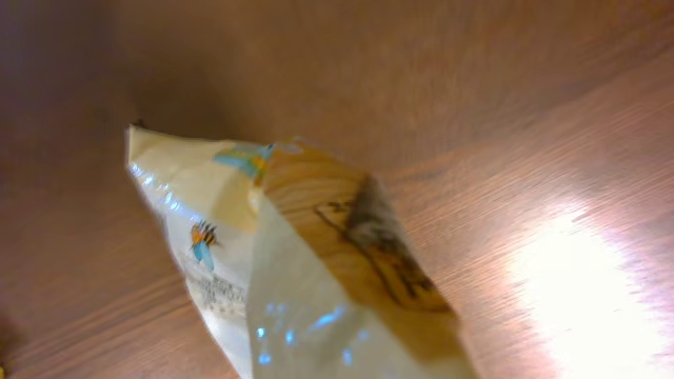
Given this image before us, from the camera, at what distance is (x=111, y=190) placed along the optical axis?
274 millimetres

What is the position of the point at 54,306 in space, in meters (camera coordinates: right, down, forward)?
(-0.242, 0.103, 0.293)

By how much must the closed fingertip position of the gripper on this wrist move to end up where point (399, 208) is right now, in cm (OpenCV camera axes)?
(5.0, -1.9, 16.2)

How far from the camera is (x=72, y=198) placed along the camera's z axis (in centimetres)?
27.8

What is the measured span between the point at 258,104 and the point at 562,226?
0.243 meters

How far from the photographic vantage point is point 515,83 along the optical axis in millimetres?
240

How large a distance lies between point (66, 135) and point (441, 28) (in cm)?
30.0

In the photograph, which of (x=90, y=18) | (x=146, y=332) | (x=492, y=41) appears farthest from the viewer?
(x=146, y=332)

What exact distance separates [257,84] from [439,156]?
14.5 centimetres

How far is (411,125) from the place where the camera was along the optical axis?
24.9 cm

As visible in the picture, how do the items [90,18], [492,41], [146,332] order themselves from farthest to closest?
[146,332]
[90,18]
[492,41]

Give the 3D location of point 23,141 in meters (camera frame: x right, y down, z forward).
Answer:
(-0.252, -0.038, 0.275)

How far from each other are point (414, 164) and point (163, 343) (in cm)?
25.5

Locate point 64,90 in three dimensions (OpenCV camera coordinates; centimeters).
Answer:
(-21.2, -7.8, 26.7)

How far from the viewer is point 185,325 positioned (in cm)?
28.4

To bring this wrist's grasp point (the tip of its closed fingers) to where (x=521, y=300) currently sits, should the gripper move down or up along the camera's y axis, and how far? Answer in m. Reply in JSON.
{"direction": "down", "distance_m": 0.051}

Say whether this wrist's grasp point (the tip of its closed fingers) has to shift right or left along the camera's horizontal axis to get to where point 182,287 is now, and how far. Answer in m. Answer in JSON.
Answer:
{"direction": "left", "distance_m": 0.124}

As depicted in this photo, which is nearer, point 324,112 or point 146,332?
point 324,112

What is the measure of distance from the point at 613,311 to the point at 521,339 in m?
0.069

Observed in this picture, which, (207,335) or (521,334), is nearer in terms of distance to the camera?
(521,334)

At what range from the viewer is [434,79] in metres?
0.244

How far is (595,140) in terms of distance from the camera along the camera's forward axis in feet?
0.787

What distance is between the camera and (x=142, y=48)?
0.258m

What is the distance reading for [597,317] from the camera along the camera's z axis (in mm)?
255

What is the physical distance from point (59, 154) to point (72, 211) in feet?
0.155

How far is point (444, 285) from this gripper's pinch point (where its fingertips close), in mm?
192

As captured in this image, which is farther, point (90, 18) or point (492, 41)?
point (90, 18)
